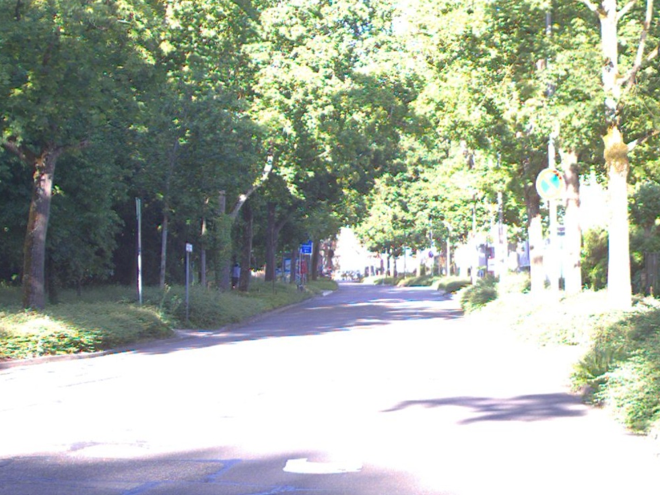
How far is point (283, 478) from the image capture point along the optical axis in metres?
16.1

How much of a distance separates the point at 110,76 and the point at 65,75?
328 centimetres

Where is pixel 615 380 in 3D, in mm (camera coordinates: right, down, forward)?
(3178, 1463, 25602)

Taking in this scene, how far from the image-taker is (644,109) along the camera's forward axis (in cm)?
4061

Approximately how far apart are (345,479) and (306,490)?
868 millimetres

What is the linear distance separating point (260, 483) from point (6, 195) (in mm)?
50630

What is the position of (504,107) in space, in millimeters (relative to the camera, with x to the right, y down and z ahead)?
(4856, -3870, 64224)

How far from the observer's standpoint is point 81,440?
63.0 feet

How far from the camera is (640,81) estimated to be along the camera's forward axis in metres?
40.9

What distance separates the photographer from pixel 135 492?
49.3ft

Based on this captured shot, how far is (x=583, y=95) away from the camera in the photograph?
4237cm

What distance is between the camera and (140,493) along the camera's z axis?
49.3ft

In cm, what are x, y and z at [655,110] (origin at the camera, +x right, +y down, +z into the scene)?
(588, -246, 4167)

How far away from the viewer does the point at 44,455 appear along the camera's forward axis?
57.8 ft

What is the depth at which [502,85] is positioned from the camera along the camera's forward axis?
56.6 metres
